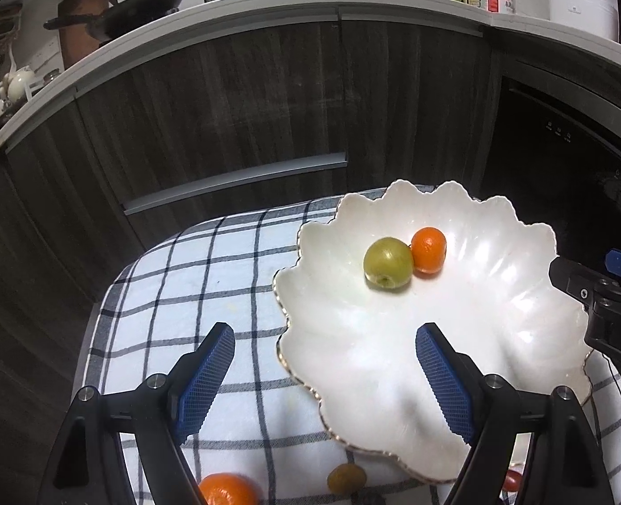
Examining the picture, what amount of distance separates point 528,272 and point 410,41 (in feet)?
1.659

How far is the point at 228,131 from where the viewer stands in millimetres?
520

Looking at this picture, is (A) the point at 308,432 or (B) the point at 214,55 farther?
(B) the point at 214,55

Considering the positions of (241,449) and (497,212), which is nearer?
(241,449)

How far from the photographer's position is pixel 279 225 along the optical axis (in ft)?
1.161

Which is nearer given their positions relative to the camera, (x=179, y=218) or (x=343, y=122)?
(x=343, y=122)

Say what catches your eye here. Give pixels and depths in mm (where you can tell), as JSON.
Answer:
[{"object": "green fruit", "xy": [388, 262], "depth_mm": 240}, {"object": "pan", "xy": [136, 11]}, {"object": "small red fruit", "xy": [512, 480]}, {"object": "white scalloped bowl", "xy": [528, 306], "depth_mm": 206}, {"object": "small brownish fruit", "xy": [347, 478], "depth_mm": 135}, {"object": "checked cloth", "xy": [185, 298], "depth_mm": 283}]

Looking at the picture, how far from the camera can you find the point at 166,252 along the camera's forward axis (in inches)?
13.47

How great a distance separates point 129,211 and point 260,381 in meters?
0.606

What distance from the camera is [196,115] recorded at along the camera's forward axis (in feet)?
1.570

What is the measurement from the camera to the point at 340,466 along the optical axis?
0.146 metres

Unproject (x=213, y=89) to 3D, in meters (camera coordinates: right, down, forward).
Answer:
(-0.195, -0.319, 0.449)

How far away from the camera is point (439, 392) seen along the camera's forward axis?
7.8 centimetres

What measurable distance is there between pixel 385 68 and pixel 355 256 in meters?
0.445

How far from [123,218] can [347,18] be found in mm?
702

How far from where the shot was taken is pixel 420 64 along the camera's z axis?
45.7 centimetres

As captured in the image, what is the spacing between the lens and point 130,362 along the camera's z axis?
0.226 meters

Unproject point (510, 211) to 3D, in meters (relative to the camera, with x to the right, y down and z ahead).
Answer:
(0.216, -0.045, 0.237)
